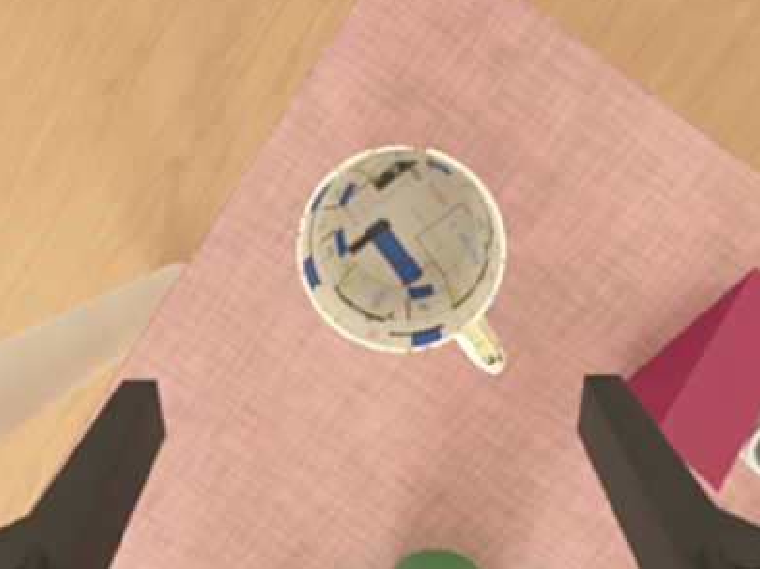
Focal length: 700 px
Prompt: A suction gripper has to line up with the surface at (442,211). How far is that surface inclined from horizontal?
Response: About 0°.

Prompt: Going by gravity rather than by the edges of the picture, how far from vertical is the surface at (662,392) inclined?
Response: About 0°.

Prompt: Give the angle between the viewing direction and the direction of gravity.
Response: About 12°.

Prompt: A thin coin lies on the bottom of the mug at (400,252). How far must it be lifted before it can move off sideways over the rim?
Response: About 9 centimeters.

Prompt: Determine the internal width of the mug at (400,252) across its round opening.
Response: About 8 centimeters.

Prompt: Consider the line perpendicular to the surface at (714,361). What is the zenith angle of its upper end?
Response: About 35°.

